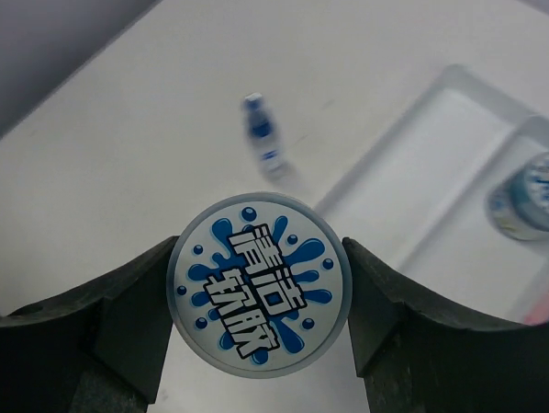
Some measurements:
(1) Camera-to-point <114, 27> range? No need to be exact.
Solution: 532 mm
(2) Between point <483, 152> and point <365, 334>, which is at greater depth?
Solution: point <483, 152>
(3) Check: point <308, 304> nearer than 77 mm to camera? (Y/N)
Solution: N
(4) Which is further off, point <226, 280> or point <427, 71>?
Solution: point <427, 71>
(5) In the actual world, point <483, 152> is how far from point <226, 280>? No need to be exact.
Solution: 371 mm
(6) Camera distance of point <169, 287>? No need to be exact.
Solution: 122 mm
